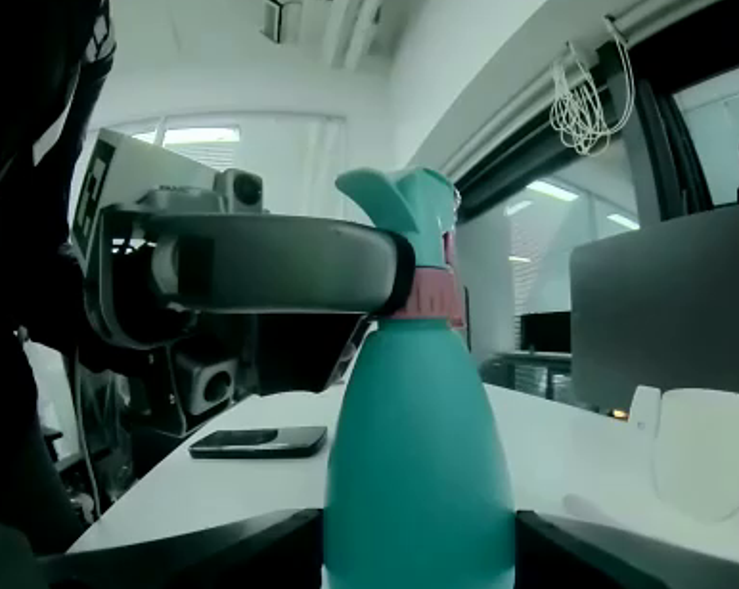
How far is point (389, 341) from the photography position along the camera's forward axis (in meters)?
0.081

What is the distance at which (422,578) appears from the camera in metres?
0.051

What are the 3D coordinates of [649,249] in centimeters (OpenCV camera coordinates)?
(31.5, -7.4, 25.1)

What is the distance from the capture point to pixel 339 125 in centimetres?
182.1

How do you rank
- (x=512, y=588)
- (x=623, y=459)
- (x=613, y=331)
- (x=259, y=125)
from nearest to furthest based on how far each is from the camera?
1. (x=512, y=588)
2. (x=623, y=459)
3. (x=613, y=331)
4. (x=259, y=125)

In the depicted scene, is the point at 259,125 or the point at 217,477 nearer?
the point at 217,477

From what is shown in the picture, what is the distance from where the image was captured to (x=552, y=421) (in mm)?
318

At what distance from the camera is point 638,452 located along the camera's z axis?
18.3 cm

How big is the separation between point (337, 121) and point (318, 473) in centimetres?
203.4

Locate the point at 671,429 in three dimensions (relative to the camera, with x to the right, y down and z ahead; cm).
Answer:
(19.5, 7.6, 11.3)

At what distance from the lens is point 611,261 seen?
306 mm

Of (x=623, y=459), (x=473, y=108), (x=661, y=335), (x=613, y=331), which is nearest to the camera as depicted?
(x=623, y=459)

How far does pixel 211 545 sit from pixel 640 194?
91.5 centimetres

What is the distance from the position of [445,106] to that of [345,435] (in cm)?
131.4

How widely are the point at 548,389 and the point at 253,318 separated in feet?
6.521

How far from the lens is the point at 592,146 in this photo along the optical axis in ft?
2.150

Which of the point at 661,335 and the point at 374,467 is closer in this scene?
the point at 374,467

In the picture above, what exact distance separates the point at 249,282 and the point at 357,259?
32 mm

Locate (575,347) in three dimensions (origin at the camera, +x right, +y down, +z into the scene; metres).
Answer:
(0.303, 0.065, 0.360)

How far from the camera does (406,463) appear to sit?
0.064 m

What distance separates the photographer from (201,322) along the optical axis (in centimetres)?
14.6

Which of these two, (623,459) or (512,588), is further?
(623,459)

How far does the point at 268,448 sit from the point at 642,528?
1.134 ft
